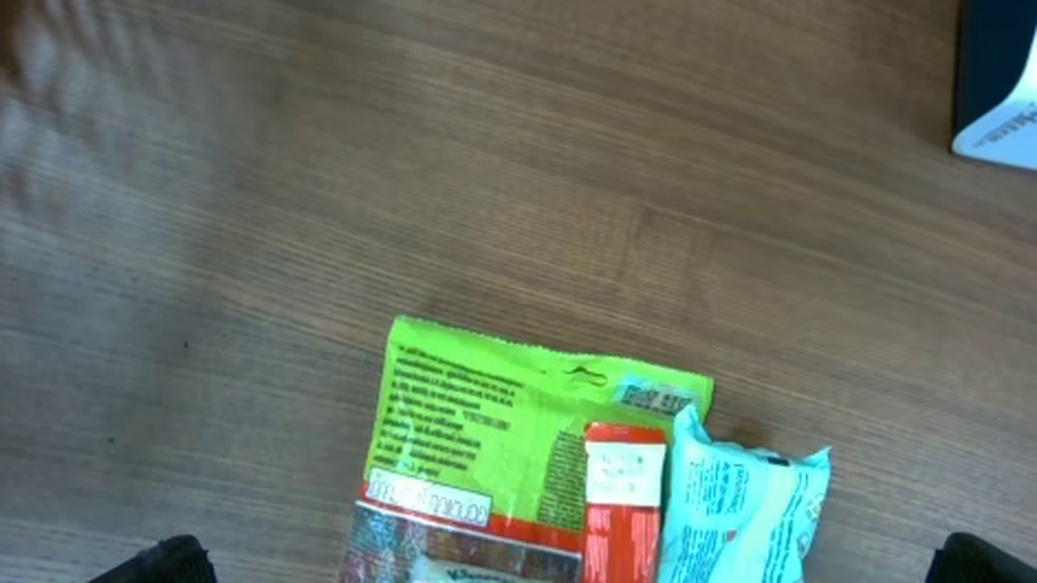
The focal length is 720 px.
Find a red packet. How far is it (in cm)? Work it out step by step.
Location: (626, 449)
Edges: (585, 569), (655, 572)
Size in pixels = √((655 − 585)² + (572 − 569)²) = 70 px
Real size ≈ 2.8 cm
Distance = focal length × real size / size in pixels = 720 × 2.8 / 70 = 28.8 cm
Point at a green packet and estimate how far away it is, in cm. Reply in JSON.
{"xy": [489, 399], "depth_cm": 28.6}
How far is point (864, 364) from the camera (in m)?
0.350
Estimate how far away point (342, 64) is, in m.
0.306
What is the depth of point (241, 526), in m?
0.281
